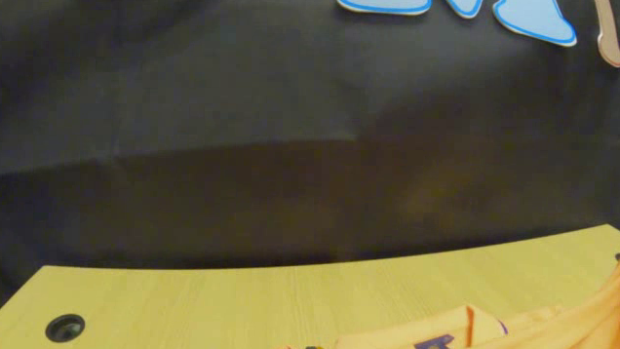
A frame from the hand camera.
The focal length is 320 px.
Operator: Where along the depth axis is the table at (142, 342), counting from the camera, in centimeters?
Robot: The depth is 24 centimeters.
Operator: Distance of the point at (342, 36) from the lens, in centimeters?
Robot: It's roughly 34 centimeters from the lens.
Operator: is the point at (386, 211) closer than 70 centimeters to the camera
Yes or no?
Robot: yes
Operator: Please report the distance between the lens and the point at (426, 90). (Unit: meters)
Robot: Close to 0.36 meters.
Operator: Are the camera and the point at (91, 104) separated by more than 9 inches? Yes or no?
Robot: yes
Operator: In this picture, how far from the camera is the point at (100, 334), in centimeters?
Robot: Looks like 24 centimeters.
